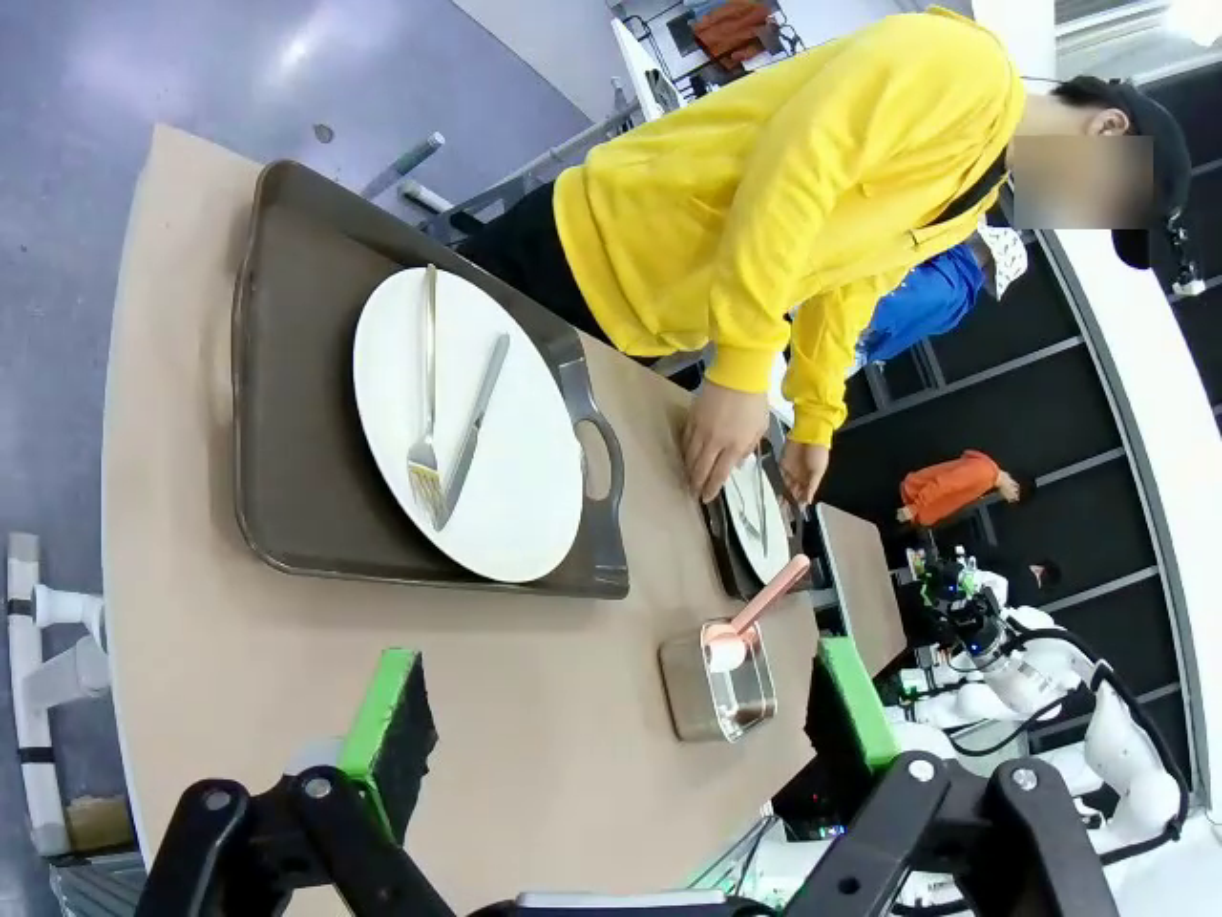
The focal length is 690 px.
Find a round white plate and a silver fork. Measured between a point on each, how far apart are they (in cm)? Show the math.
Round white plate: at (516, 520), depth: about 53.2 cm
Silver fork: at (422, 459), depth: about 46.3 cm
Difference across the image: about 7.3 cm
Depth difference = 53.2 - 46.3 = 6.9 cm
Straight-line distance = sqrt(difference across the image^2 + depth difference^2) = sqrt(7.3^2 + 6.9^2) = 10.0 cm
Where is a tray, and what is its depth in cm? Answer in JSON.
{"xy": [319, 514], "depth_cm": 38.6}
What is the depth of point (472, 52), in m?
2.82
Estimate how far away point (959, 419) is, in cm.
400.1
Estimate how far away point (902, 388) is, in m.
4.23
